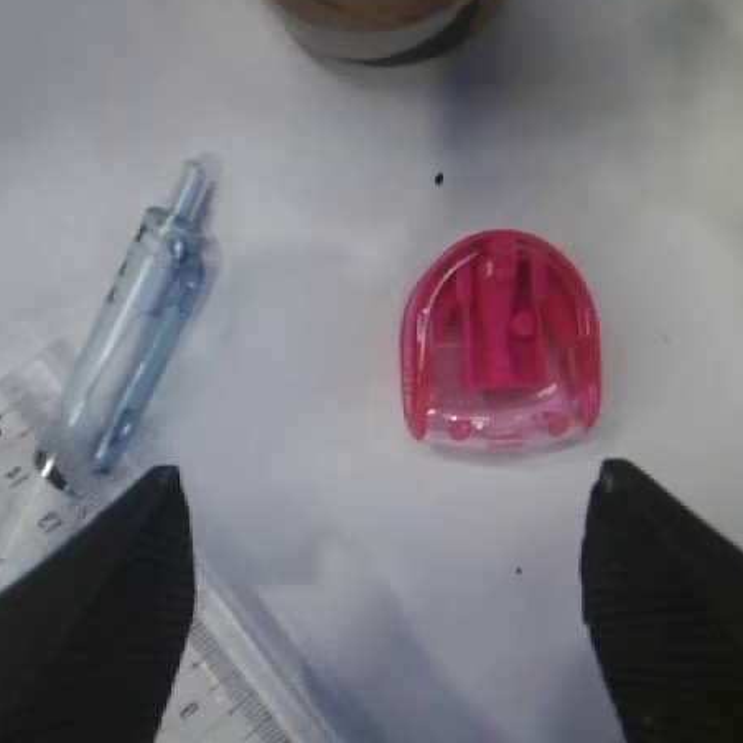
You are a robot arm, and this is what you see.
how far left-right is the pink sharpener seen at 501,364 relative to the hand
[A] right by 2.2 cm [B] left by 2.2 cm
[A]
How much do I need to move up or down, in my own frame, to center the gripper on the brown coffee seen at 378,9?
[A] up by 6.4 cm [B] down by 6.4 cm
[A]
If the end effector travels 6 cm straight along where it's pointed, does it stop short of the brown coffee seen at 378,9?
[A] No [B] Yes
[A]
